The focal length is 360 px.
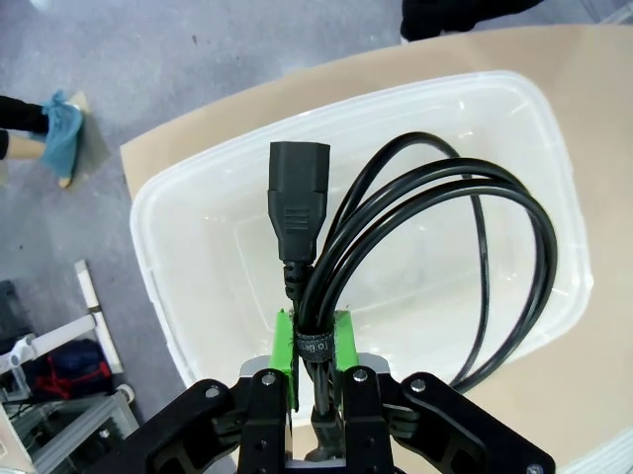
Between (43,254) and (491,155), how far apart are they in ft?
5.811

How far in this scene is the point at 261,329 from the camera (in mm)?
356

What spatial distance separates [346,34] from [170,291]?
1.244 metres

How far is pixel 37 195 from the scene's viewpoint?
1313mm

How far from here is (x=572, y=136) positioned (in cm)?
32.6

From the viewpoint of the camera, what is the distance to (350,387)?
102 mm

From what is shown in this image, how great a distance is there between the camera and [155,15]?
1211mm

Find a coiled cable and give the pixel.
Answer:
(298, 202)

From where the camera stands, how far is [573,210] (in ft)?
0.728

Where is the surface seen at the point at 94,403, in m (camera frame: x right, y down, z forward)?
(-0.915, 0.661, 1.186)

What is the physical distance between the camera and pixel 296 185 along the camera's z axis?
0.414 feet

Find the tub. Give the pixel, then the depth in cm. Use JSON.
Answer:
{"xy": [198, 256], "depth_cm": 32.9}

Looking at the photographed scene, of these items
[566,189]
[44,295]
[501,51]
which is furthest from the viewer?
[44,295]

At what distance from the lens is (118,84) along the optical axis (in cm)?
124.8

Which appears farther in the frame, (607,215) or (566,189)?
(607,215)

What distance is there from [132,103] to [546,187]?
4.826 ft

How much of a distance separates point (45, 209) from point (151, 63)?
81.6cm

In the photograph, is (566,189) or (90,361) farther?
(90,361)

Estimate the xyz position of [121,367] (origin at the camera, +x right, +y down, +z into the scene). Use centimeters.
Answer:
(-83.5, 53.3, 132.6)
